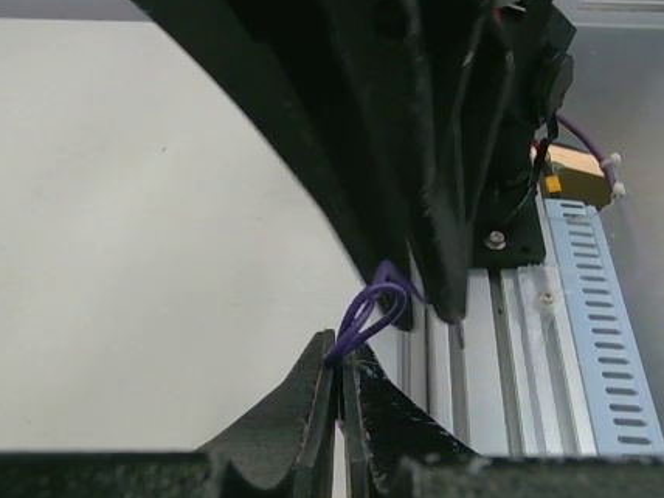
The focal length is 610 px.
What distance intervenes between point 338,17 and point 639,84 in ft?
1.79

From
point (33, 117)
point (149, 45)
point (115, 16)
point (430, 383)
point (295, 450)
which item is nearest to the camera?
point (295, 450)

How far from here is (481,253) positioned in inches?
16.35

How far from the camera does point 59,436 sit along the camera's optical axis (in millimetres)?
336

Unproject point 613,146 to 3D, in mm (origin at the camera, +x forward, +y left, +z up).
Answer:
(510, -238, 86)

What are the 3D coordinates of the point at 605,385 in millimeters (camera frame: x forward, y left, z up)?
(354, -163, -81)

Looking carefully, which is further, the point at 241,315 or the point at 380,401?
the point at 241,315

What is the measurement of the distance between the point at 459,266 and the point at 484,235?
0.27 metres

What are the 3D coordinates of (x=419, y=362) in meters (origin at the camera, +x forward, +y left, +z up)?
(0.369, -0.054, -0.069)

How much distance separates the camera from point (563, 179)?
0.48m

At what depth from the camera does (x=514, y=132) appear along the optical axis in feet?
1.30

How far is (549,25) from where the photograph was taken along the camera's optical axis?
0.36 metres

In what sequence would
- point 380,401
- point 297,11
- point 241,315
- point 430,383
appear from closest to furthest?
point 380,401 < point 297,11 < point 430,383 < point 241,315

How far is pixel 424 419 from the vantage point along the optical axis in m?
0.09

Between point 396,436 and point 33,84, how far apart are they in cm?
61.5

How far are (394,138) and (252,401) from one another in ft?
0.81

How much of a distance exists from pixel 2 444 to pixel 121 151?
26.2 cm

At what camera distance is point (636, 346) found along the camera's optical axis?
0.37 metres

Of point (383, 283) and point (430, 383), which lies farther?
point (430, 383)

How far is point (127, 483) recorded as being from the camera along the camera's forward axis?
3.2cm

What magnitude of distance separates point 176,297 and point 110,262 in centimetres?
6.0

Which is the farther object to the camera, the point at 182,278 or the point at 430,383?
the point at 182,278

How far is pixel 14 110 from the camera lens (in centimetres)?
56.1
